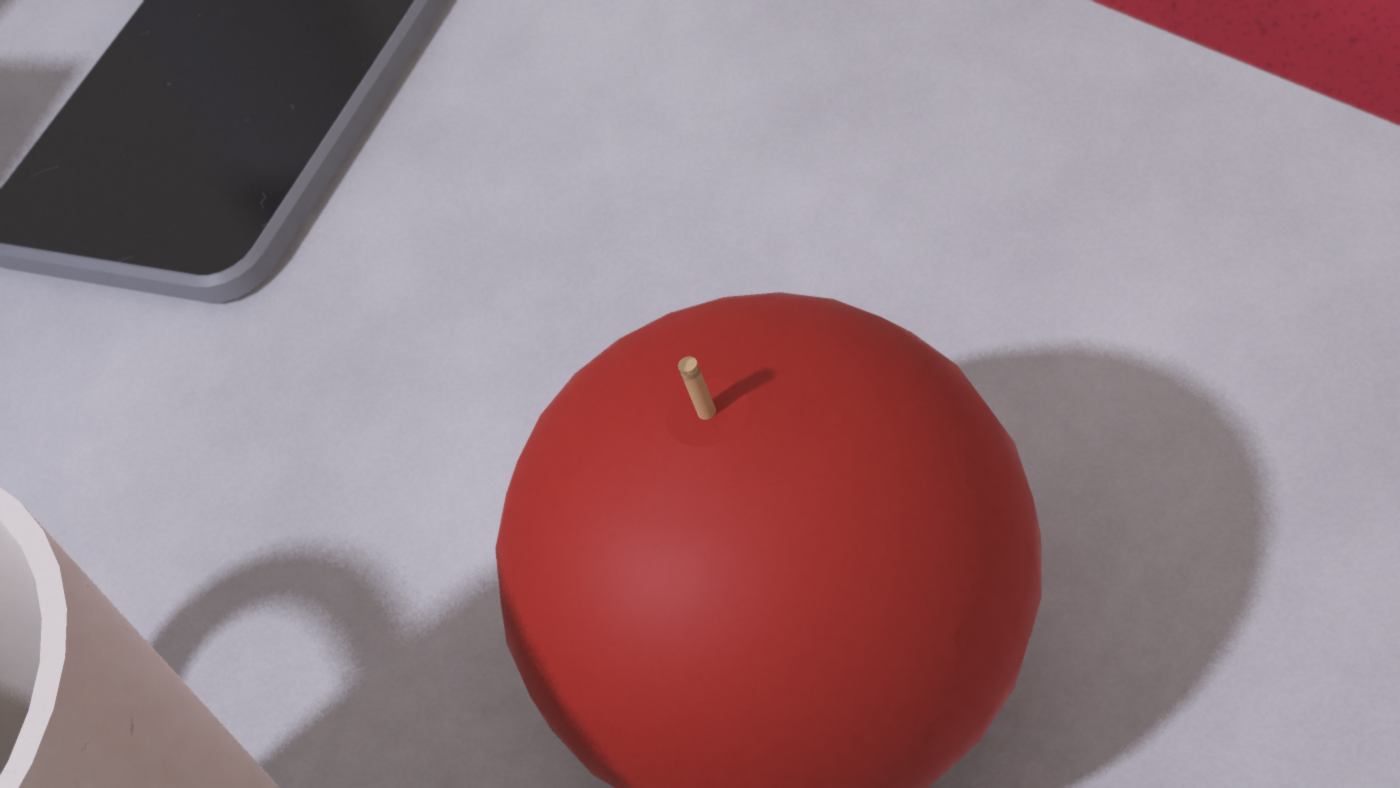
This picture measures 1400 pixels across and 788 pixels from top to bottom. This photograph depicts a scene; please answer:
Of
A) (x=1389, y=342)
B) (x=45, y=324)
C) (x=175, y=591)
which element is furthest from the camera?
(x=45, y=324)

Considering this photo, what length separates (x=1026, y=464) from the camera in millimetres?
324

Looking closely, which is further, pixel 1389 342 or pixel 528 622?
pixel 1389 342

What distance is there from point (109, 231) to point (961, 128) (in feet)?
0.59

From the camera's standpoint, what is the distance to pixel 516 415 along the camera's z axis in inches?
14.17

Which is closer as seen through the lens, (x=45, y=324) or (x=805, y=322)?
(x=805, y=322)

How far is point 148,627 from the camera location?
1.150 ft

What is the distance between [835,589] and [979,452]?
3.1 cm

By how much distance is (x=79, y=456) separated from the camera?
0.38 m

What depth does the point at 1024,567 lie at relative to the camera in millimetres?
262

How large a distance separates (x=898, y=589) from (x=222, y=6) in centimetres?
27.3

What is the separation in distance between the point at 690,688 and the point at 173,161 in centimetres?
22.6

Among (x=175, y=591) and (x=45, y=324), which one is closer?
(x=175, y=591)

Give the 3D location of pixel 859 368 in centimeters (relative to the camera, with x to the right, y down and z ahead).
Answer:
(2.1, -0.3, 25.8)

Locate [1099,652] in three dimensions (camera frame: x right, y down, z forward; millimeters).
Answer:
(62, 40, 299)

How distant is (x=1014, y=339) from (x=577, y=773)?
0.355 feet

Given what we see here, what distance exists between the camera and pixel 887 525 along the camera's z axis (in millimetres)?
246

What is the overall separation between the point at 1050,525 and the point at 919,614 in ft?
0.25

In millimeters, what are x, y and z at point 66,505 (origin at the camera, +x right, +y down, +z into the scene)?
(-124, 22, 375)

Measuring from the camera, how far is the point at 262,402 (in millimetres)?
379

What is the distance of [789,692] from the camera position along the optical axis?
244 millimetres

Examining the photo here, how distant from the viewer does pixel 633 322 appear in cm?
36.7

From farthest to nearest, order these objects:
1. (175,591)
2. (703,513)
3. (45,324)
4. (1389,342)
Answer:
(45,324)
(175,591)
(1389,342)
(703,513)
